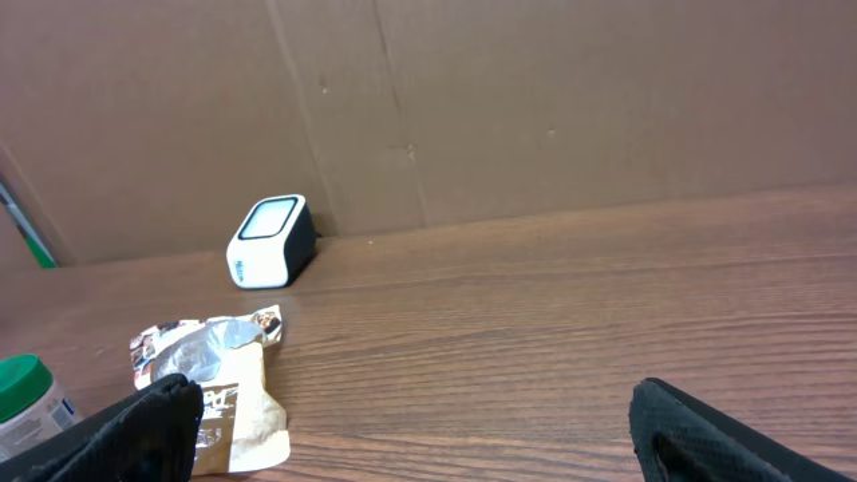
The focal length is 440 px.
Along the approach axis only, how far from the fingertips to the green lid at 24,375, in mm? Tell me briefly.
Roughly 194 mm.

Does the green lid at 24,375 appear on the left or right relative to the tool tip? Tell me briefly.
Left.

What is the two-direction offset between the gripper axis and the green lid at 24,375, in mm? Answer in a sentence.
Move 322 mm left and 172 mm down.

